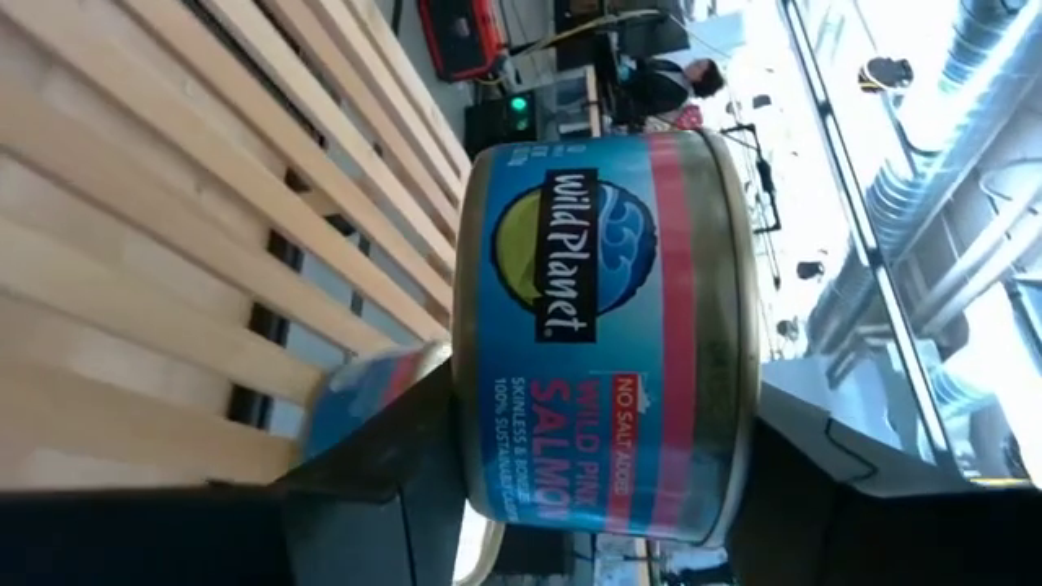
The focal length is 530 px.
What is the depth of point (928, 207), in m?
3.10
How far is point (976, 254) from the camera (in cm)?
281.3
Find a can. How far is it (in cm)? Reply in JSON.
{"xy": [611, 334], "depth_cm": 7.8}
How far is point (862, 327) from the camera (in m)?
3.53
